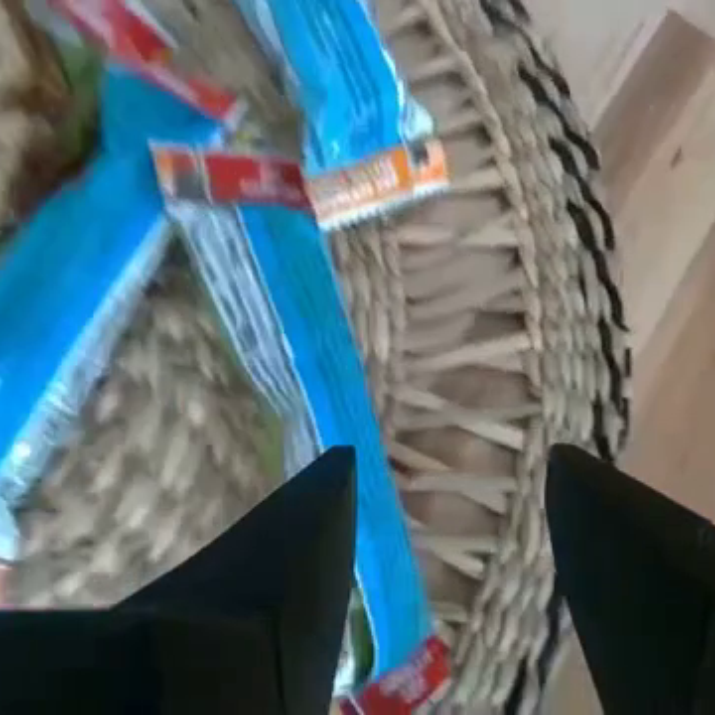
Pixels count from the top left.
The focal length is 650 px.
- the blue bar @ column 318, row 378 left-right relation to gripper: Left
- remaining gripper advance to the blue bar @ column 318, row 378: 3.6 centimeters
